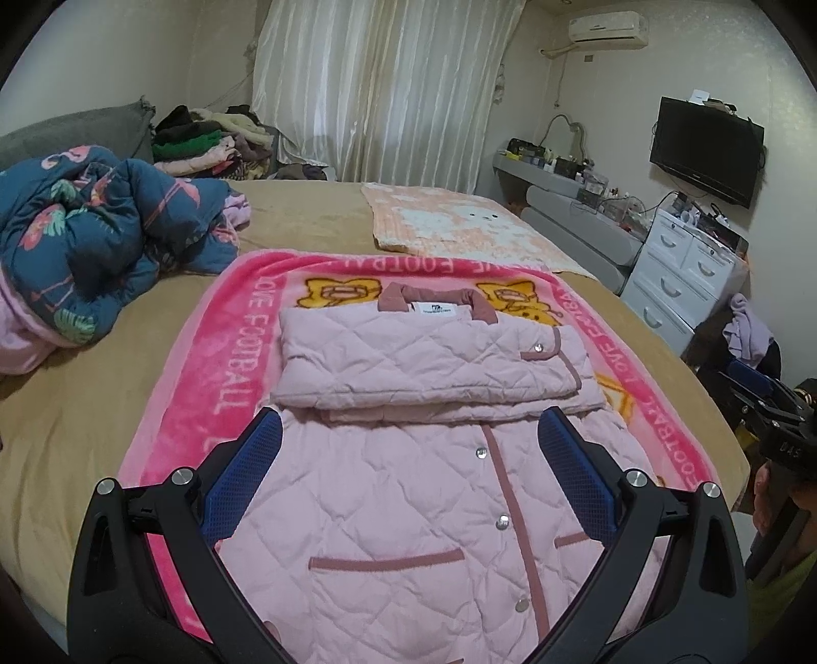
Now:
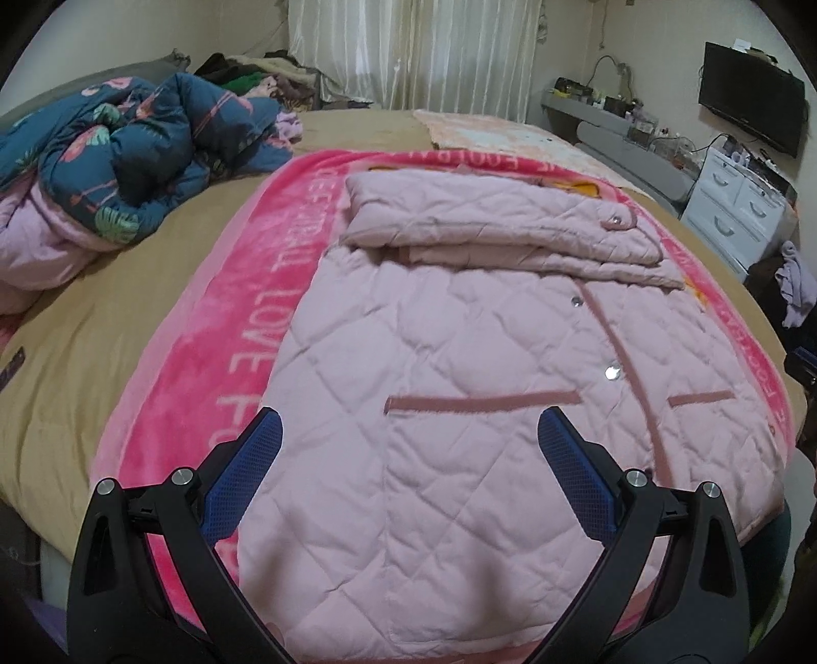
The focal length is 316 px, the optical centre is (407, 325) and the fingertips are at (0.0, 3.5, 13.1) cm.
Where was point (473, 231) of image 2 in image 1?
[385, 398]
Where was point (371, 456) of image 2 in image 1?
[302, 596]
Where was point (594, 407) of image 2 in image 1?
[474, 560]
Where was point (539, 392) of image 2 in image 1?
[426, 554]
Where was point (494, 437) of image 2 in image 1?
[385, 590]
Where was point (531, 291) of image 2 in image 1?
[437, 451]
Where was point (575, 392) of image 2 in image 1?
[459, 549]
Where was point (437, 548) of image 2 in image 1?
[349, 654]
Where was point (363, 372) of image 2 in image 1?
[292, 538]
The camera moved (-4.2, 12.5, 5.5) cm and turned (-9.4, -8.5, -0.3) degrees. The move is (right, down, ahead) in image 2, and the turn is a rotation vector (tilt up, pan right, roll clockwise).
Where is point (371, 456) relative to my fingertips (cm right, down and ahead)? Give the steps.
Same point in image 1: (302, 596)
Lens distortion: too large to triangulate
Depth by eye ≈ 18.0 cm
Right of the camera ≈ -2.2 cm
Down from the camera ≈ 8.0 cm
Offset = (right, down, depth) − fingertips = (-2.2, 8.0, 18.0) − (0.0, 3.5, 13.1) = (-2.2, 4.5, 4.9) cm
Between the fingers? no
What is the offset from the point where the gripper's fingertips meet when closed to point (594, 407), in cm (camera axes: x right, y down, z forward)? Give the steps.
Same point in image 1: (474, 560)
Lens distortion: too large to triangulate
Depth by eye ≈ 20.4 cm
Right of the camera ≈ 14.2 cm
Down from the camera ≈ 6.2 cm
Offset = (right, down, depth) − fingertips = (14.2, 6.2, 20.4) − (0.0, 3.5, 13.1) = (14.2, 2.7, 7.3) cm
Between the fingers? no
